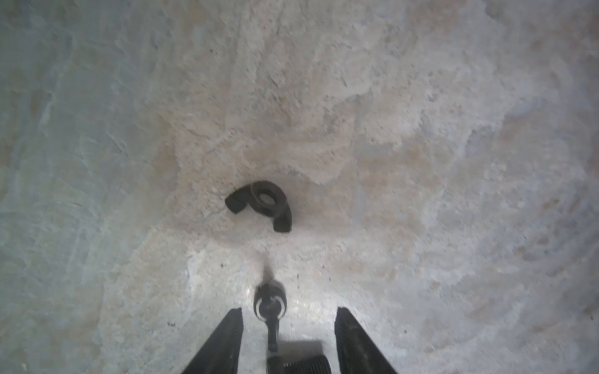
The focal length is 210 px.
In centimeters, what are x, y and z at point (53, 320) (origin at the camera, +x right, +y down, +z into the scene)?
(-14.0, 6.7, 12.3)

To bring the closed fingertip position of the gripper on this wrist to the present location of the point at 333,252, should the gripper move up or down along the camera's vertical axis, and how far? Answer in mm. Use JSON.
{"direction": "up", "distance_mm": 19}

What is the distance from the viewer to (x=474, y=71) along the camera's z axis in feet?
0.391

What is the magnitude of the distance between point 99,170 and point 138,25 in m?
0.070

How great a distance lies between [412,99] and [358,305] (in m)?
0.124

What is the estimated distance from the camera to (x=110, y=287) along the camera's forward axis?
4.82 inches

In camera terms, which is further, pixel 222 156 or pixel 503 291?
pixel 503 291

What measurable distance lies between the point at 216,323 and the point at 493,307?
0.645 feet

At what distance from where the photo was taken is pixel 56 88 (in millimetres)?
102

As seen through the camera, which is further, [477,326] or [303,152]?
[477,326]

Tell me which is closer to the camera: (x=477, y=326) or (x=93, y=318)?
(x=93, y=318)

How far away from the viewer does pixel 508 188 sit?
13.5 cm

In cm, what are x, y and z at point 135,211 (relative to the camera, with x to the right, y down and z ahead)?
(-8.5, 0.6, 11.6)

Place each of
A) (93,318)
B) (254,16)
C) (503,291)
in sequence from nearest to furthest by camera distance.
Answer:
(254,16) → (93,318) → (503,291)

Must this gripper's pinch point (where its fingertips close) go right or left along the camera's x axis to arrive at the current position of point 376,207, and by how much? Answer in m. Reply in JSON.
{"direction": "right", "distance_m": 0.055}

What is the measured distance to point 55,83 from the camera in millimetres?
101

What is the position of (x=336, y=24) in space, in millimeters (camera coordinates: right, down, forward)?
(24, -85, 108)

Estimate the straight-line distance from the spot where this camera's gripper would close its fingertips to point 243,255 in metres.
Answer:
0.046

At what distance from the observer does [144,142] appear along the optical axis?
0.110m

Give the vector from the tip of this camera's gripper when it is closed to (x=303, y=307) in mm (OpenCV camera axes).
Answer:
(10, 16, 43)

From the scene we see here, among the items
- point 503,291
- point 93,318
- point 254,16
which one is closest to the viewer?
point 254,16

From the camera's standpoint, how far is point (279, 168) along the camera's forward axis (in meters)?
0.119

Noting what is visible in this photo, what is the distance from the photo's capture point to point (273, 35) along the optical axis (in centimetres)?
10.6

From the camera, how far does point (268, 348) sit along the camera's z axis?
13.4 centimetres

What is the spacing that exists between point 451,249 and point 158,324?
195 millimetres

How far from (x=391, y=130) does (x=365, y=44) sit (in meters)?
0.045

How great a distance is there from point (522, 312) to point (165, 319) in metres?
0.252
